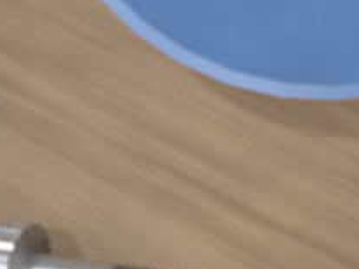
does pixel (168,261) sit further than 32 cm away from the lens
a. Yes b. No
b.
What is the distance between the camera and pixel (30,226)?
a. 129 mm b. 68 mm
a.
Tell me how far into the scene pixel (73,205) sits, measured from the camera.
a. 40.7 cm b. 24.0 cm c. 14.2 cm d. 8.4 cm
c.
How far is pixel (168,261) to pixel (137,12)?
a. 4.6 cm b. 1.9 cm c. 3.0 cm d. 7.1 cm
d.
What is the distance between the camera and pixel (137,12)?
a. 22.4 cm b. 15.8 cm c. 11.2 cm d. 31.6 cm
c.
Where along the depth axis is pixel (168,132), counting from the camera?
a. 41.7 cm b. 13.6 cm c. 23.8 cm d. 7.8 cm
b.
